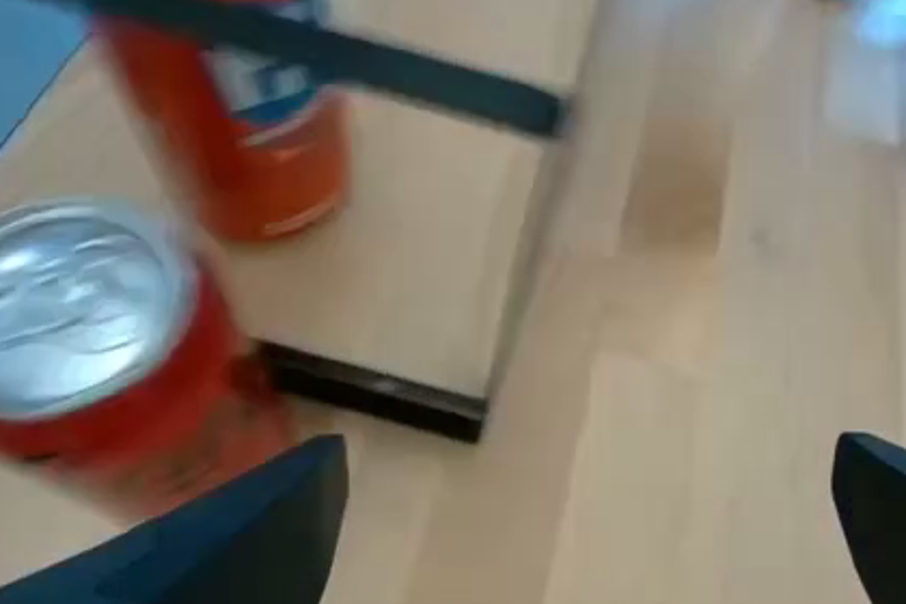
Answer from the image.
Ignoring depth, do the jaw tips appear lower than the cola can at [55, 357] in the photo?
Yes
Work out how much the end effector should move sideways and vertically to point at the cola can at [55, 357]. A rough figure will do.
Left by 0.11 m; up by 0.00 m
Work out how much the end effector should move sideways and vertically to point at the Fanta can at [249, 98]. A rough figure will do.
Left by 0.08 m; up by 0.05 m
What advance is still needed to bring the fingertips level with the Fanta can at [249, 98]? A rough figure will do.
0.10 m
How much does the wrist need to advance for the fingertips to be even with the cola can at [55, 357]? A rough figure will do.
0.04 m
